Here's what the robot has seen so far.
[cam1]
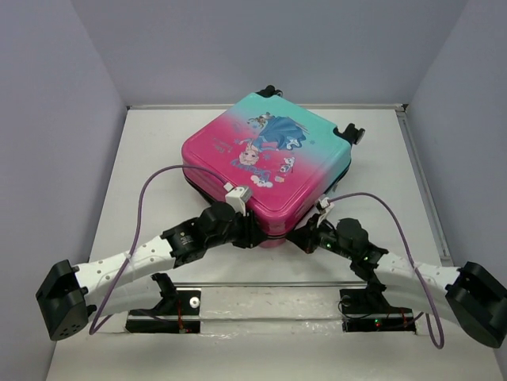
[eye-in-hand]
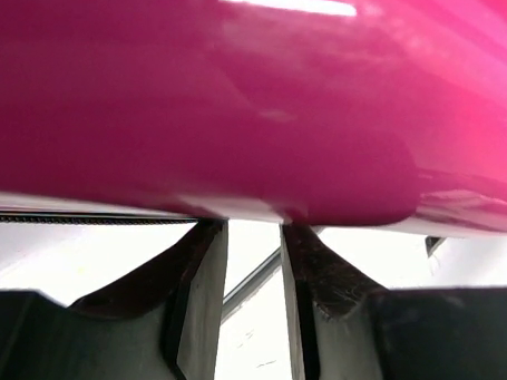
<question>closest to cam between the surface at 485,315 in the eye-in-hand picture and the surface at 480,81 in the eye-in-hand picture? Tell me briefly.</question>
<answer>That's the surface at 485,315 in the eye-in-hand picture.</answer>
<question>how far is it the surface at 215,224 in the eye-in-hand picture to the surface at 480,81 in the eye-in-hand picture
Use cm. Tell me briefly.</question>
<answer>About 8.2 cm.</answer>
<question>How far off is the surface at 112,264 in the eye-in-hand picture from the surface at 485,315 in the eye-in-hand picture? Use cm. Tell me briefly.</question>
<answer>Around 24.1 cm, point to point.</answer>
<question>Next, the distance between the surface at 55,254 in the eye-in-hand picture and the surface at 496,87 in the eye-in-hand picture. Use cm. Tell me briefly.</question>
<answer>I get 22.4 cm.</answer>
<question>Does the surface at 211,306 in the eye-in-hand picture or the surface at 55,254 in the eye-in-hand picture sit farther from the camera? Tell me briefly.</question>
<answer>The surface at 55,254 in the eye-in-hand picture, by depth.</answer>
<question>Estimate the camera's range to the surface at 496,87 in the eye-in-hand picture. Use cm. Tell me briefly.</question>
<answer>It's 7.2 cm away.</answer>
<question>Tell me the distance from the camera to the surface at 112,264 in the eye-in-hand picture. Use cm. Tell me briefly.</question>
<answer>Looks like 25.1 cm.</answer>
